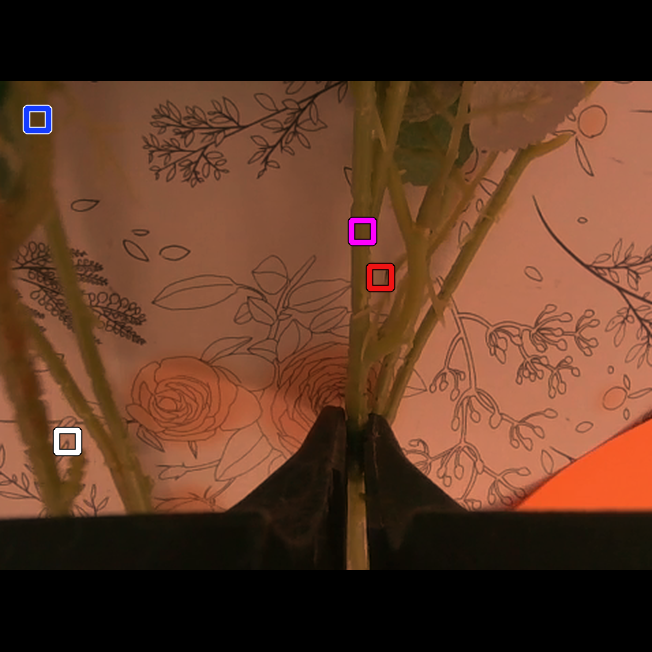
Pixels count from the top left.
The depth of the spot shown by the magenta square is 12.7 centimetres.
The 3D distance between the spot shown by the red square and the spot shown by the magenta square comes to 1.9 centimetres.
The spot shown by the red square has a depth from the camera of 14.2 centimetres.
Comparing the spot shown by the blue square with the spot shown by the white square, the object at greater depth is the spot shown by the white square.
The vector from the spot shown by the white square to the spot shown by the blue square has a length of 7.9 centimetres.
